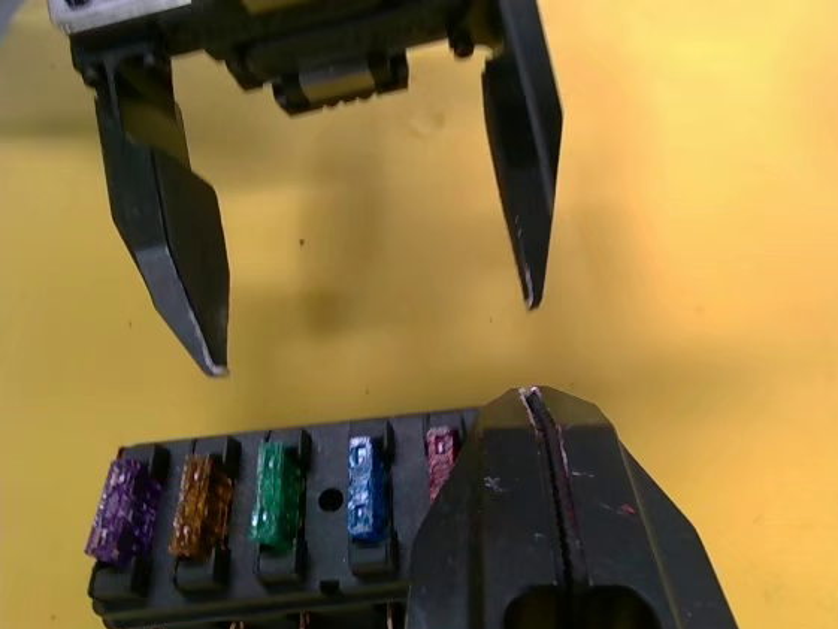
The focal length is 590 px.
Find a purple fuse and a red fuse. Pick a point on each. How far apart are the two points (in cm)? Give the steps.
Purple fuse: pixel (121, 534), depth ≈ 11.2 cm
Red fuse: pixel (439, 440), depth ≈ 12.3 cm
Difference in the image plane ≈ 6.3 cm
Depth difference = 12.3 − 11.2 = 1.1 cm
Straight-line distance = √(difference in the image plane² + depth difference²) = √(6.3² + 1.1²) = 6.4 cm
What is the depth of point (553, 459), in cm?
7.2
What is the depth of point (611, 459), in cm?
7.2
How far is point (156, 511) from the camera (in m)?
0.121
